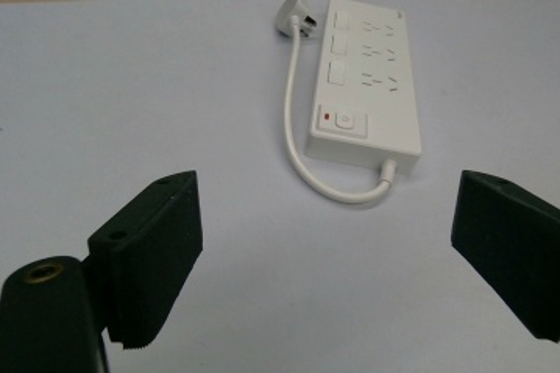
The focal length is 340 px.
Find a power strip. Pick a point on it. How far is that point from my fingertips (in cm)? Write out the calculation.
Where the fingertips would meet: pixel (334, 210), depth ≈ 11.4 cm
Power strip: pixel (364, 133), depth ≈ 25.2 cm
Ahead = object depth - fingertip depth = 25.2 - 11.4 = 13.8 cm
Right of the fingertips ≈ 3.4 cm
Down from the fingertips ≈ -4.8 cm
Total distance = sqrt(ahead^2 + right^2 + down^2) = sqrt(13.8^2 + 3.4^2 + (-4.8)^2) = 15.0 cm
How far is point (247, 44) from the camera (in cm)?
33.8
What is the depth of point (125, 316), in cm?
6.8
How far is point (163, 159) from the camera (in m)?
0.243
